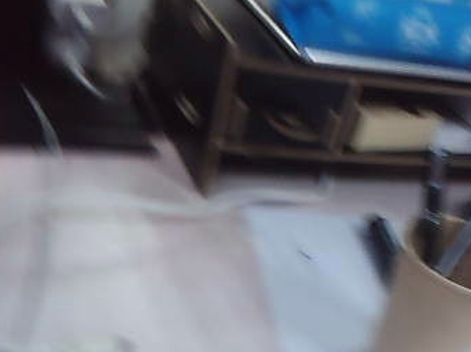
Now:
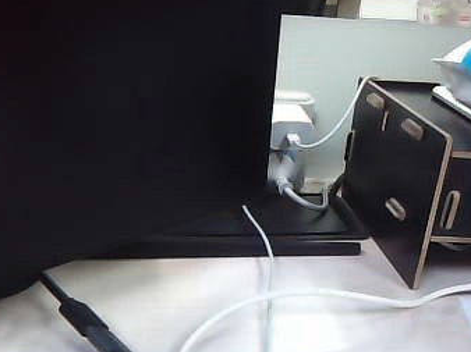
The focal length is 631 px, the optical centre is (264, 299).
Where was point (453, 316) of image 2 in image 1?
[237, 226]
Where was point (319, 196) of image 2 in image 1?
[115, 87]
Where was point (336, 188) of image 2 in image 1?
[136, 79]
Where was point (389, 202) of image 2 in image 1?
[182, 103]
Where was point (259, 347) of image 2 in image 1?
[35, 255]
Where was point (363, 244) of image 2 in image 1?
[159, 145]
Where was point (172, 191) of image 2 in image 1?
out of view
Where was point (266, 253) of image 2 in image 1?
[55, 149]
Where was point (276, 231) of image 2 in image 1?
[66, 125]
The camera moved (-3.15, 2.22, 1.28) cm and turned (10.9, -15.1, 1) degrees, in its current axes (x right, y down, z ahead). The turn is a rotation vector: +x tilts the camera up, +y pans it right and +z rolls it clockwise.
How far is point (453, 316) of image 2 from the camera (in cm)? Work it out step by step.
Same point in image 1: (237, 226)
Lens distortion: small
Corrected for the turn = (237, 226) rotated by (-10.9, 15.1, -1) degrees = (406, 346)
Shift in x = 406 - 453 = -47 px
Pixels from centre = 406 - 264 = 142 px
Depth = (focal length * move right - pixels from centre * move ahead) / shift = (631 * (-3.15) - 142 * 1.28) / (-47) = (-1987.65 - 181.76) / (-47) = -2169.41 / (-47) = 46.2 cm
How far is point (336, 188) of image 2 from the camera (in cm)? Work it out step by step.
Same point in image 1: (136, 79)
Lens distortion: small
Corrected for the turn = (136, 79) rotated by (-10.9, 15.1, -1) degrees = (304, 211)
Shift in x = 304 - 336 = -32 px
Pixels from centre = 304 - 264 = 40 px
Depth = (focal length * move right - pixels from centre * move ahead) / shift = (631 * (-3.15) - 40 * 1.28) / (-32) = (-1987.65 - 51.2) / (-32) = -2038.85 / (-32) = 63.7 cm
